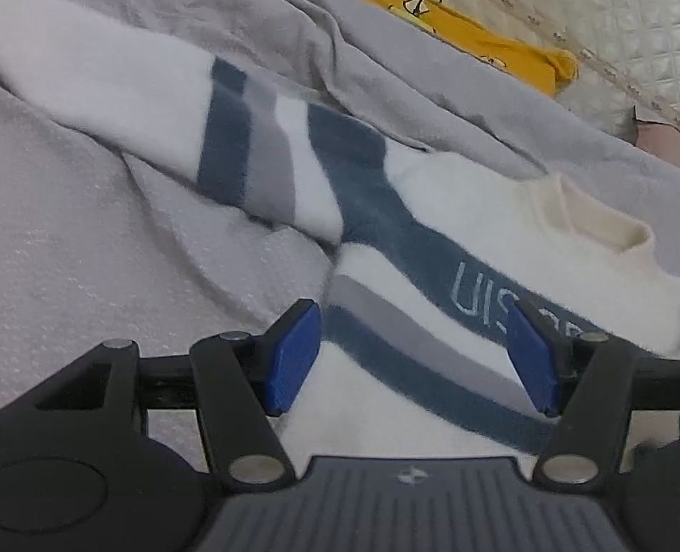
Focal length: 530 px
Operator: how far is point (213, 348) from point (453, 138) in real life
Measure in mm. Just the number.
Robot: 558
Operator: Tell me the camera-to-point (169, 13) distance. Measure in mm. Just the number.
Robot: 502
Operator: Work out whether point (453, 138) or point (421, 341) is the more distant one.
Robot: point (453, 138)
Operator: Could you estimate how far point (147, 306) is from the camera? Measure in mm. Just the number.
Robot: 288
